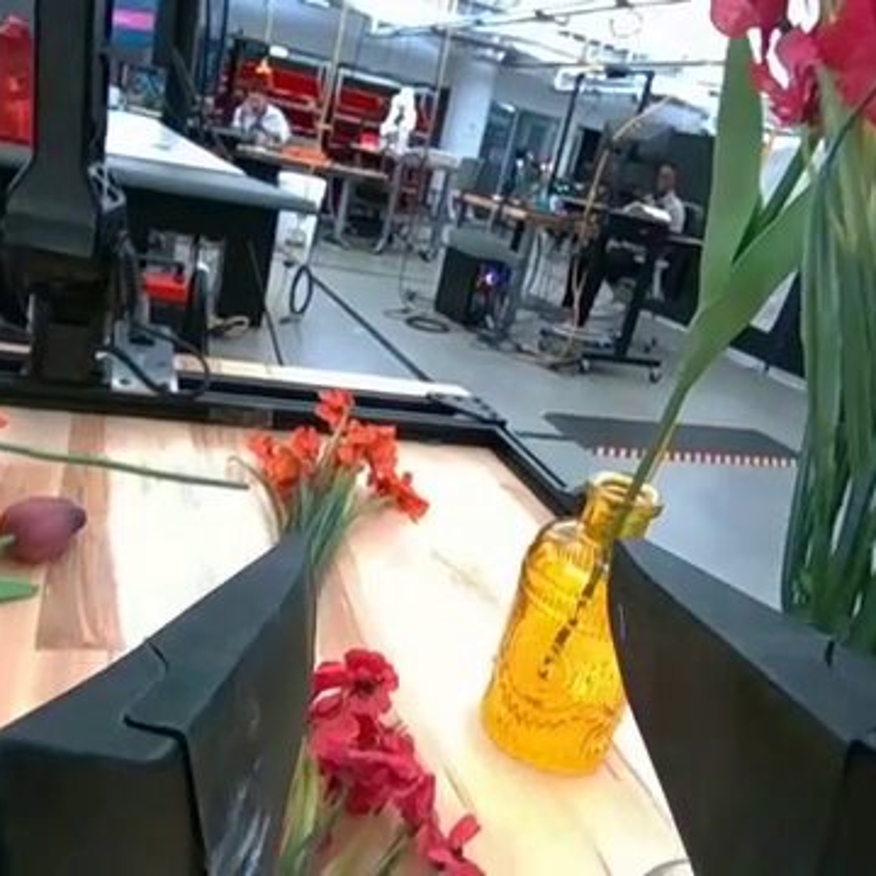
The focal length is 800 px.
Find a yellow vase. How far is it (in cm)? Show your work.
Pixel: (556, 704)
Opposite edges: (536, 764), (620, 475)
Size in the image = sqrt((620 - 536)^2 + (764 - 475)^2) = 301 px
Real size ≈ 13.4 cm
Distance = focal length * real size / size in the image = 800 * 13.4 / 301 = 35.6 cm
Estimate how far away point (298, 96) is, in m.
4.82
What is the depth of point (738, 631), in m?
0.08
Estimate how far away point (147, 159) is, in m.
1.03
